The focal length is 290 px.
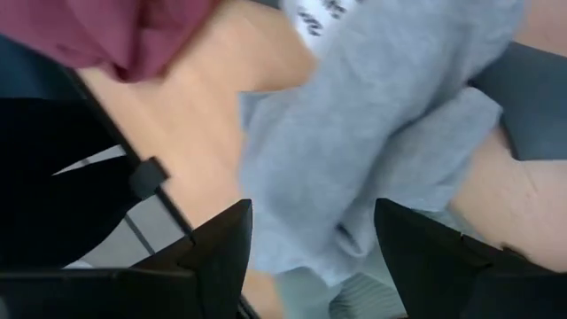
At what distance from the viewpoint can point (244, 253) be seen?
0.091m

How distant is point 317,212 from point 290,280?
6.1 centimetres

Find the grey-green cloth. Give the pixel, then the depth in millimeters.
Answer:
(301, 231), 144 millimeters

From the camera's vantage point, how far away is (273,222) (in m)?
0.147

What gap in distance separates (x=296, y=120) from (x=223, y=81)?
8.9 cm

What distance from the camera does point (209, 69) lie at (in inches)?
7.72

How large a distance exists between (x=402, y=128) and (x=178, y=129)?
174 millimetres

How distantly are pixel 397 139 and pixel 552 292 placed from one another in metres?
0.095

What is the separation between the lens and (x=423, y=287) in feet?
0.247

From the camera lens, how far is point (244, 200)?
104 millimetres

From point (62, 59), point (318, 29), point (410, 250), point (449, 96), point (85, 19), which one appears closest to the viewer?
point (410, 250)

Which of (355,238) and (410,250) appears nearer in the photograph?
(410,250)

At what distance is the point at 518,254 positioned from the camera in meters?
0.153

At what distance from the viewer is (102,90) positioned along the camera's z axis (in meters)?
0.255

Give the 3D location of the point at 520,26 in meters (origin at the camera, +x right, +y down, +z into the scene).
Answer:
(0.098, -0.057, 0.118)

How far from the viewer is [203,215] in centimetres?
26.1

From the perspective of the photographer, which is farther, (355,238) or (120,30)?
(120,30)

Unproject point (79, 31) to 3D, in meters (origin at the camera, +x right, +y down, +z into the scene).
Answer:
(-0.141, -0.089, 0.194)
